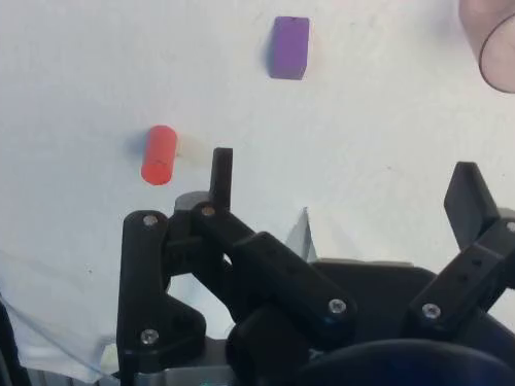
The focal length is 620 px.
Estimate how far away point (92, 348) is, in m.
0.888
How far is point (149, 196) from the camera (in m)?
0.683
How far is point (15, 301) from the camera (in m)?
0.815
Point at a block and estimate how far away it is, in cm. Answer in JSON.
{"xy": [288, 33], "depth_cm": 53.4}
